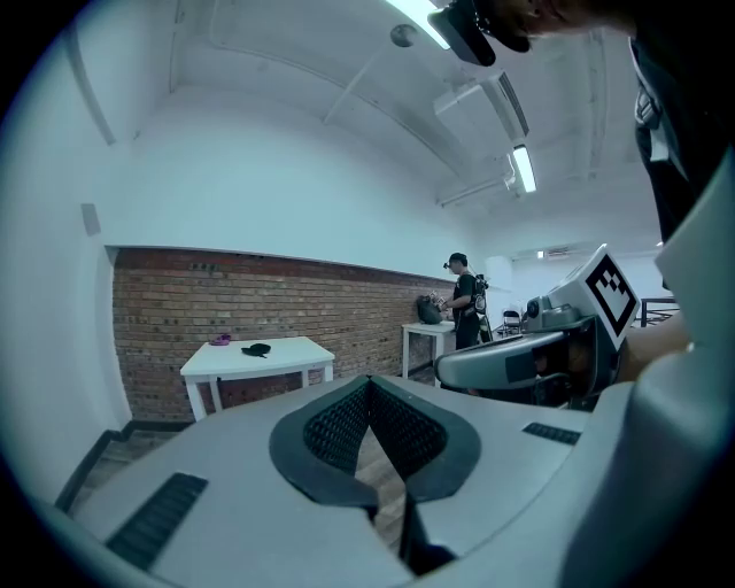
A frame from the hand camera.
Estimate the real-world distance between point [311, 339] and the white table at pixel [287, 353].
0.526 meters
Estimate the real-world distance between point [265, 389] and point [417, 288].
2.105 meters
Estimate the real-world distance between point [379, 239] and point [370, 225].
0.181 meters
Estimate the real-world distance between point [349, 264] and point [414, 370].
1.575 meters
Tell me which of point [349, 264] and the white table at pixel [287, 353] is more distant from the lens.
Point [349, 264]
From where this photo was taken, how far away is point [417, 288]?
2.351 meters
